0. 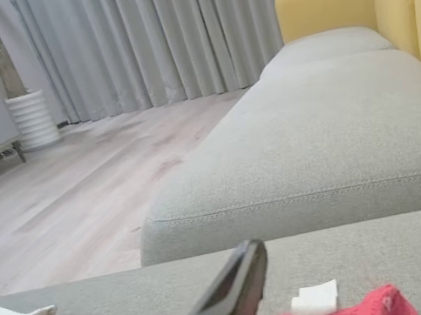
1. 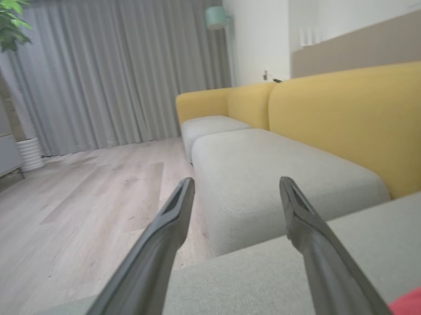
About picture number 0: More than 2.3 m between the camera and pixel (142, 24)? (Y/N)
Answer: Y
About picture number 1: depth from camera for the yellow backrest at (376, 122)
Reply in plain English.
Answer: Approximately 0.68 m.
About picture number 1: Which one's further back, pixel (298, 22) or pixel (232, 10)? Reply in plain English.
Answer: Pixel (232, 10) is further away.
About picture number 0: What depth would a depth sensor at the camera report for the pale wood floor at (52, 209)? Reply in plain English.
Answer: Roughly 2.03 m from the viewpoint.
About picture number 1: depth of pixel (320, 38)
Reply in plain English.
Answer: Around 1.63 m.
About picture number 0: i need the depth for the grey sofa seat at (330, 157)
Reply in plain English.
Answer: The grey sofa seat at (330, 157) sits about 0.58 m away.
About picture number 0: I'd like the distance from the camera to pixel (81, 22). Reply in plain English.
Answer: About 3.95 m.
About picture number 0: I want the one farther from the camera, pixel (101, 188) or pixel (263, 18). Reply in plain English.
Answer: Pixel (263, 18) is the more distant one.
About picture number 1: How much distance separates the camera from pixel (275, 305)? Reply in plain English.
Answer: Around 0.26 m.
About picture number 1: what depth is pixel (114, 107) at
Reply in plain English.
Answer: Roughly 3.40 m from the viewpoint.
